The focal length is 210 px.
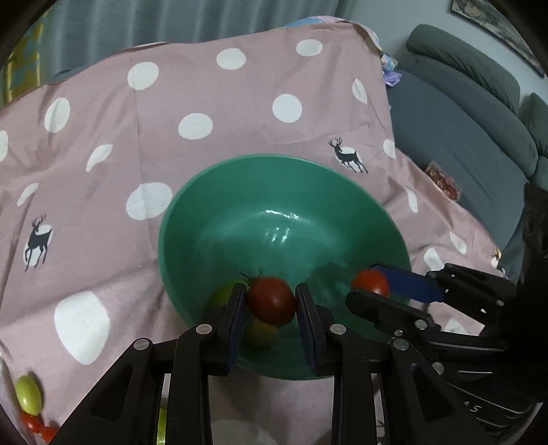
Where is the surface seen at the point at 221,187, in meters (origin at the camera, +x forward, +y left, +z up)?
(0.203, 0.052, 0.035)

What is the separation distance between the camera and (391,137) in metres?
0.501

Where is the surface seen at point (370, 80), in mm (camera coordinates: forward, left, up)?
(418, -248, 372)

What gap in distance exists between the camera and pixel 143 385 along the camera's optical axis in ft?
0.138

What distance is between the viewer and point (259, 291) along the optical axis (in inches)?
4.23

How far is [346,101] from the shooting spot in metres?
0.421

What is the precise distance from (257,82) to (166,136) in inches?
9.06

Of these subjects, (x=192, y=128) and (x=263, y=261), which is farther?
(x=192, y=128)

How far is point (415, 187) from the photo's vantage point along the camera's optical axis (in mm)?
480

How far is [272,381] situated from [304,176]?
0.209m

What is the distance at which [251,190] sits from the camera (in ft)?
0.757

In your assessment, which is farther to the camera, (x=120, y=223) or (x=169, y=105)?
(x=169, y=105)

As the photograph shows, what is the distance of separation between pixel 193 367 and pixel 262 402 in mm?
119

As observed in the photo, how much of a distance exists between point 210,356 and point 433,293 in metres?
0.139

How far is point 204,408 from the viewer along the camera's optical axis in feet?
0.134

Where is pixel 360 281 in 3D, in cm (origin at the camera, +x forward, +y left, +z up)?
(12.2, -5.5, -3.7)

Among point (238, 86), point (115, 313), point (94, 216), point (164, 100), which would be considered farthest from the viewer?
point (238, 86)

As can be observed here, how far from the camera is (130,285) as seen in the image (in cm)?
14.6

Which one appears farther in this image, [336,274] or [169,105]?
[169,105]

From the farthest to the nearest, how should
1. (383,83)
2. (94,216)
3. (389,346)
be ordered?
(383,83) > (94,216) > (389,346)

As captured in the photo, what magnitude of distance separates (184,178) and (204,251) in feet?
0.464

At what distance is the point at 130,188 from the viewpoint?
25.2 centimetres

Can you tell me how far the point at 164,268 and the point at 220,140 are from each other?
31.0 cm
